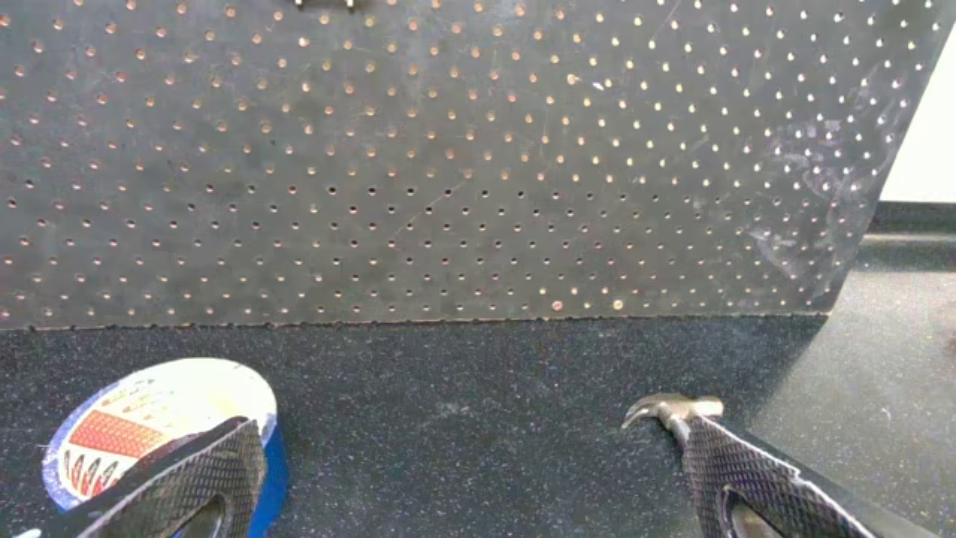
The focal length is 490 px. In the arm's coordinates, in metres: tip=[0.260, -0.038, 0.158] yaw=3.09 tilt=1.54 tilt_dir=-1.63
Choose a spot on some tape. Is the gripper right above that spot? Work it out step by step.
Tape: at (150, 426)
Where the gripper would land: below the picture
Error right in the picture: about -0.162 m
Error up in the picture: about 0.105 m
Picture right, in the arm's axes = (cos(yaw), sin(yaw)) = (cos(3.09), sin(3.09)) = (-0.999, 0.052)
Picture up, in the arm's axes = (-sin(yaw), cos(yaw)) = (-0.052, -0.999)
Move = error right * picture right + error up * picture up = -0.162 * (-0.999, 0.052) + 0.105 * (-0.052, -0.999) = (0.156, -0.113) m
Goal = tip + move = (0.260, -0.038) + (0.156, -0.113) = (0.416, -0.151) m
Length of the move = sqrt(0.156^2 + (-0.113)^2) = 0.193 m
Lined up (within 0.02 m)? 0.193 >= 0.02, so no
